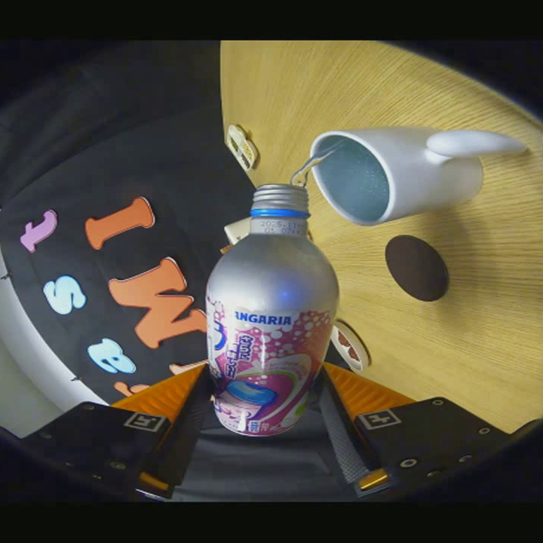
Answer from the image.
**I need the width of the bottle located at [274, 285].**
5.8 cm

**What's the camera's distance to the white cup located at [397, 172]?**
8.0 cm

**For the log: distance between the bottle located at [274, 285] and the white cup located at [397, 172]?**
7.6 cm

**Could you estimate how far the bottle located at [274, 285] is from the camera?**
9.4 cm

